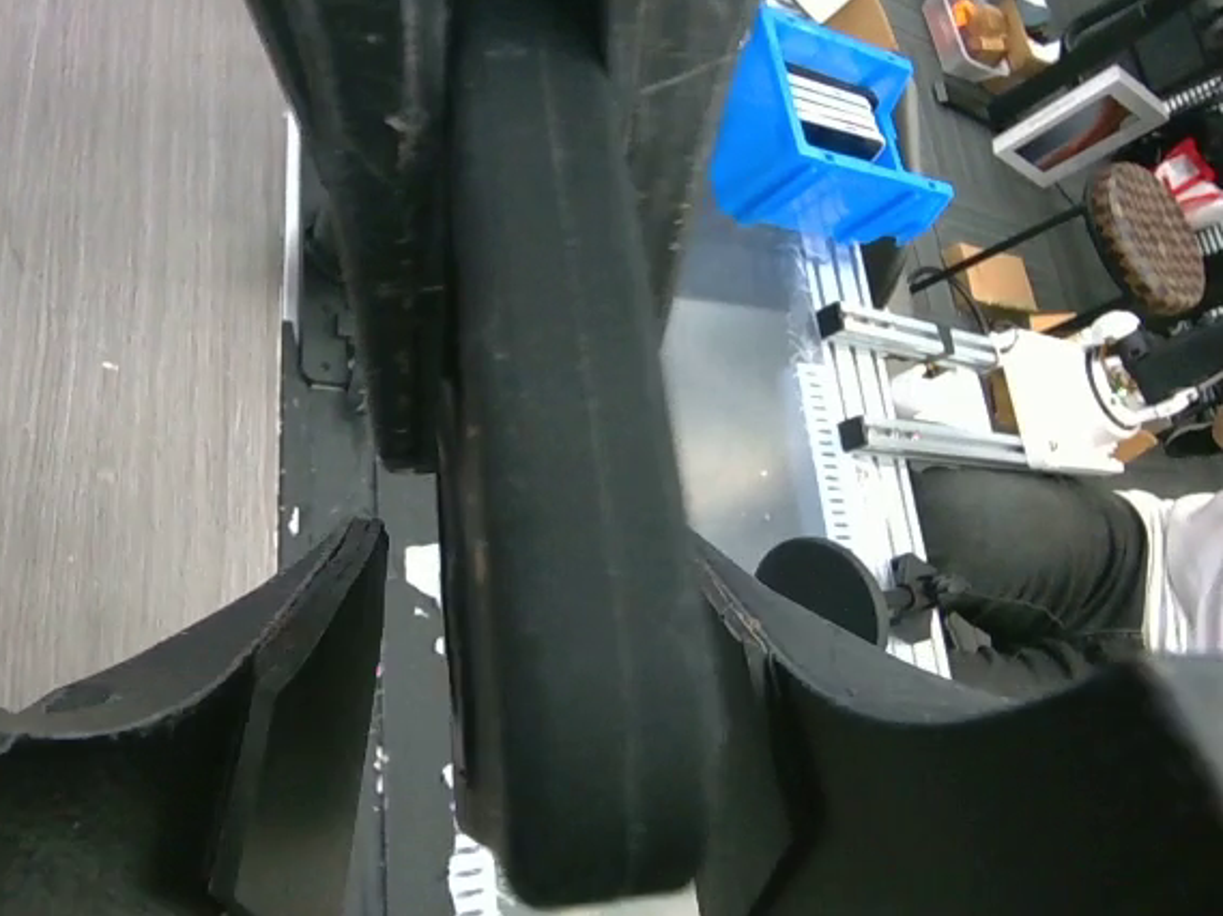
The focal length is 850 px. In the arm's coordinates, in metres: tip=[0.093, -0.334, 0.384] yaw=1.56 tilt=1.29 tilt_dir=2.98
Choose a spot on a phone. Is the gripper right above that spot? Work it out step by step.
Phone: pixel (547, 444)
Spot straight below the gripper: (200, 684)
Gap right in the image ≈ -0.044 m (measured in the arm's xy plane; from this camera angle, the point appears right of the landing spot)
Gap up in the image ≈ -0.020 m (measured in the arm's xy plane; from this camera angle, the point appears above the landing spot)
Image right, in the arm's axes = (cos(yaw), sin(yaw)) = (cos(1.56), sin(1.56)) = (0.011, 1.000)
Image up, in the arm's axes = (-sin(yaw), cos(yaw)) = (-1.000, 0.011)
Move = gap right * image right + gap up * image up = -0.044 * (0.011, 1.000) + (-0.020) * (-1.000, 0.011) = (0.020, -0.044) m
New position = tip + move = (0.093, -0.334) + (0.020, -0.044) = (0.113, -0.378) m
Distance to move = sqrt(0.020^2 + (-0.044)^2) = 0.048 m
Lined up (within 0.02 m)? 0.048 >= 0.02, so no
